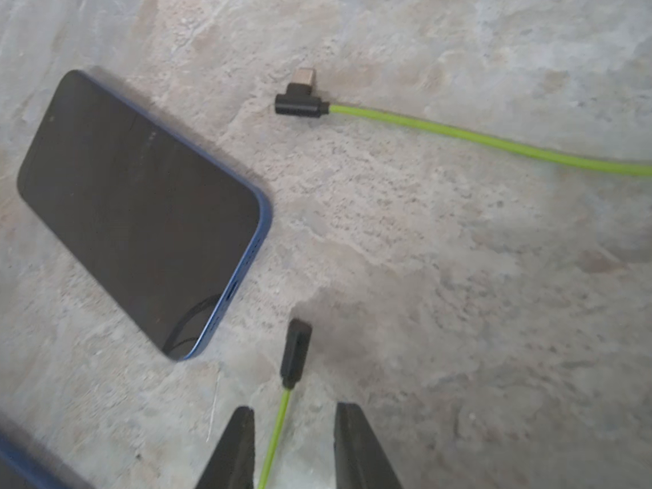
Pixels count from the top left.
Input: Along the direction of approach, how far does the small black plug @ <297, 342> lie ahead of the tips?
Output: Approximately 1.3 inches.
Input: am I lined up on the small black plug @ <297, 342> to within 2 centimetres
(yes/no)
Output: Yes.
